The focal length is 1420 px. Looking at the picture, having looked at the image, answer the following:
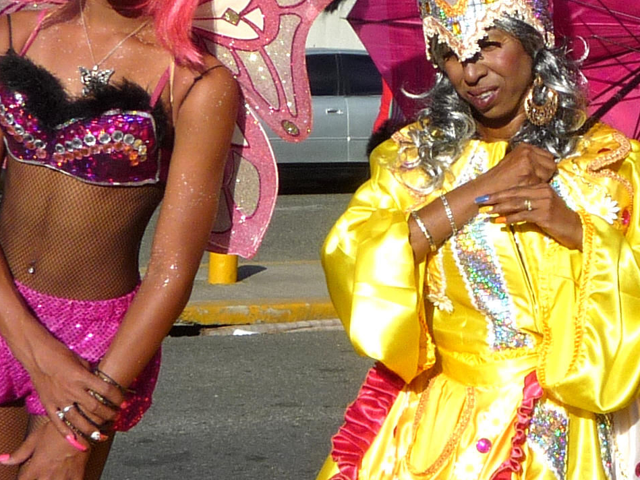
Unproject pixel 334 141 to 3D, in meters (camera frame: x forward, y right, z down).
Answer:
(16.16, 0.16, -1.12)

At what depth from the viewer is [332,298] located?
286 cm

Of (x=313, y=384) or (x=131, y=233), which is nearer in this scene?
(x=131, y=233)

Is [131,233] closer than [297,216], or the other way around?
[131,233]

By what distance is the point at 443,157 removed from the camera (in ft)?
9.77

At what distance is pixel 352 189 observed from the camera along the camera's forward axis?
16.3m

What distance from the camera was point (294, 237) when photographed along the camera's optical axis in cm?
1225

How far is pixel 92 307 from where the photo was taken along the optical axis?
9.41 feet

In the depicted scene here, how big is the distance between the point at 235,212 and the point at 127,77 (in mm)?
443

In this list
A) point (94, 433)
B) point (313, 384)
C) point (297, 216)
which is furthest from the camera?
point (297, 216)

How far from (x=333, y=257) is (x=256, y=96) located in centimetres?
40

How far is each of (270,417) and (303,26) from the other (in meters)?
3.89

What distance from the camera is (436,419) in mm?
2898

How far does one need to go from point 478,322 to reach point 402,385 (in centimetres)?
23

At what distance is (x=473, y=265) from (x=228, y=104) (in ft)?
1.93

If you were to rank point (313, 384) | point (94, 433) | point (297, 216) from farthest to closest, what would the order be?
point (297, 216) > point (313, 384) > point (94, 433)

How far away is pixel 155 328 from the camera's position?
9.07 ft

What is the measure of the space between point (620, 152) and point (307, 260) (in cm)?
796

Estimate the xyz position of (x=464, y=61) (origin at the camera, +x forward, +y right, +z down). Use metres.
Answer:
(2.86, 0.29, -0.36)

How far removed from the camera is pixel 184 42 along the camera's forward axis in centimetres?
285

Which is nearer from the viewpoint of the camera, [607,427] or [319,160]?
[607,427]

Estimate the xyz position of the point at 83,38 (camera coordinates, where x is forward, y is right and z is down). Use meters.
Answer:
(2.88, -0.47, -0.40)

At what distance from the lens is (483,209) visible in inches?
109
